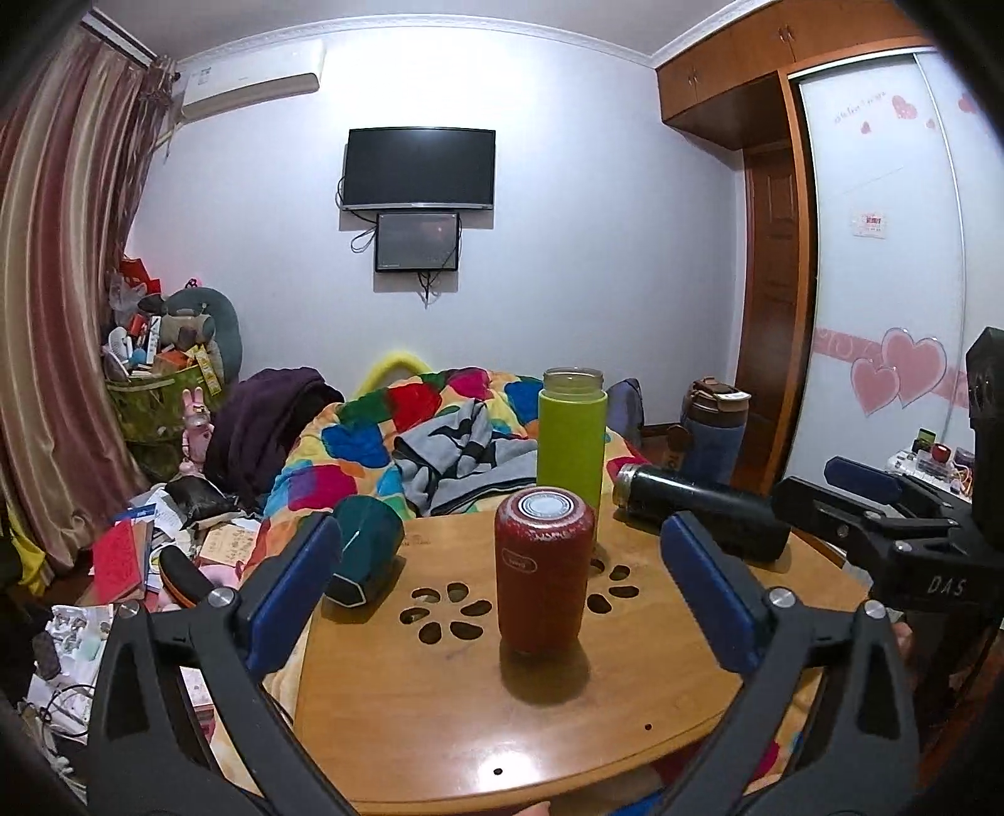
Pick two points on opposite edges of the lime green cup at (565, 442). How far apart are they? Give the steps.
Physical span ≈ 6.0 cm
Opposite edges: (538, 442), (605, 444)
Span in pixels = √((605 - 538)² + (444 - 442)²) = 67 px
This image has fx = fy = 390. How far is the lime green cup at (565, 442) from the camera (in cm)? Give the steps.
Depth = focal length × physical span / span in pixels = 390 × 6.0 / 67 = 34.9 cm
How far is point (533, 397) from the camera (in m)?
1.104
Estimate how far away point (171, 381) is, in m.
1.177
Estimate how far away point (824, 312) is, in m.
1.111
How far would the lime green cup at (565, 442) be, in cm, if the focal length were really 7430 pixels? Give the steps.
Depth = focal length × physical span / span in pixels = 7430 × 6.0 / 67 = 665.4 cm
